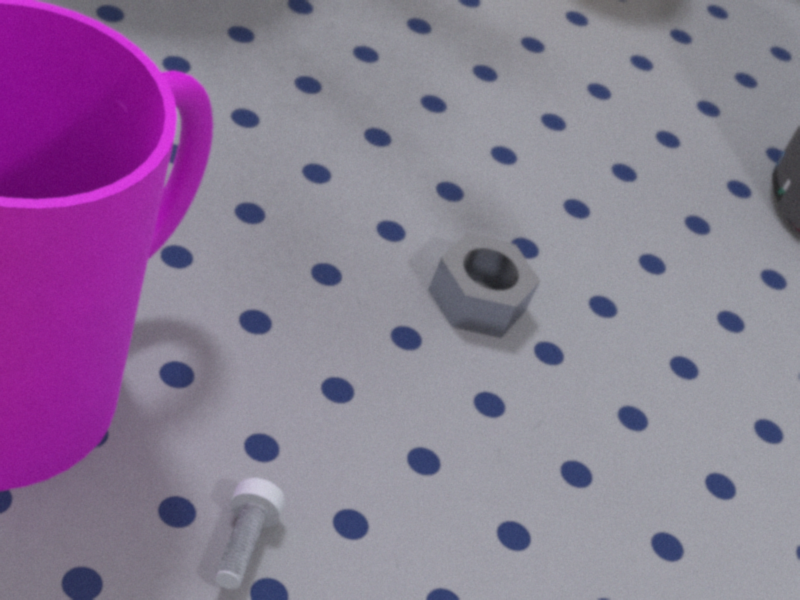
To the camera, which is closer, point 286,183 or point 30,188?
point 30,188

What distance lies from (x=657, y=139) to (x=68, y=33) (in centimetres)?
30.8

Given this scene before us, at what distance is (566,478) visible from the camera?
0.488 m

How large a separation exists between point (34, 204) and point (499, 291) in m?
0.208

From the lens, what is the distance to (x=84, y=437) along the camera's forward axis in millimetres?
432

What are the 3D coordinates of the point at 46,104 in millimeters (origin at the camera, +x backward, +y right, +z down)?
(-421, -101, -56)

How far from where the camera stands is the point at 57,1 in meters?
0.588

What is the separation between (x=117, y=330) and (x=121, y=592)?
0.243ft

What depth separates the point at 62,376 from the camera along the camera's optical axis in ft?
1.308

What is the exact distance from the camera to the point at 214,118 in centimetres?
56.5

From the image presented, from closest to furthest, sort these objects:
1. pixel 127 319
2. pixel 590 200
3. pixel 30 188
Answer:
pixel 127 319, pixel 30 188, pixel 590 200

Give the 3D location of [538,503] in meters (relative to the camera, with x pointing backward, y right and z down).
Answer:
(-0.477, 0.045, 0.066)

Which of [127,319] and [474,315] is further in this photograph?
[474,315]

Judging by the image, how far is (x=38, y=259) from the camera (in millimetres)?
360

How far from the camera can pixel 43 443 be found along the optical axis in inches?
16.43

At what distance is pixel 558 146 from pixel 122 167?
242mm

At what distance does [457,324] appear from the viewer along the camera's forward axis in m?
0.521

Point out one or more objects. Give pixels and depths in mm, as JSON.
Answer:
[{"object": "nut", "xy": [489, 271], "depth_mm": 538}, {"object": "mug", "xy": [86, 243], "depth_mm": 364}]
